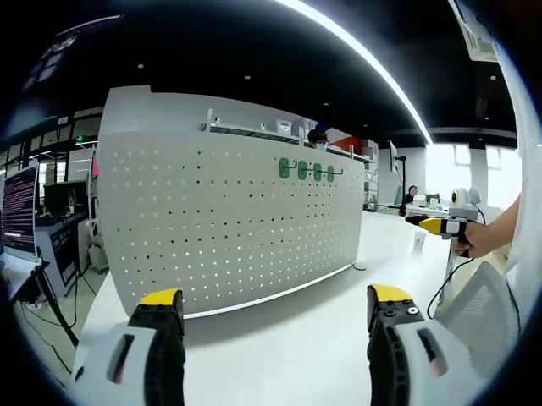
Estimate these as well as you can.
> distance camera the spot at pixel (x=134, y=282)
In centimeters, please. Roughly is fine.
Seen from the camera, the spot at pixel (x=134, y=282) lies at a depth of 24cm.
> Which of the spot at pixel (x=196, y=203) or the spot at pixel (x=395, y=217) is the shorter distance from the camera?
Of the spot at pixel (x=196, y=203) and the spot at pixel (x=395, y=217), the camera is closer to the spot at pixel (x=196, y=203).
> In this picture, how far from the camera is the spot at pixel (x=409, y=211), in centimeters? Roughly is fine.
The distance from the camera to the spot at pixel (x=409, y=211) is 278cm.
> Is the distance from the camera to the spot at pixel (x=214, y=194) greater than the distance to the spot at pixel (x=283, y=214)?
no
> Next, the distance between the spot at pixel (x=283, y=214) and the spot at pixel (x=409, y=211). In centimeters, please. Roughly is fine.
Measured point to point, the spot at pixel (x=283, y=214) and the spot at pixel (x=409, y=211) are 355cm apart.
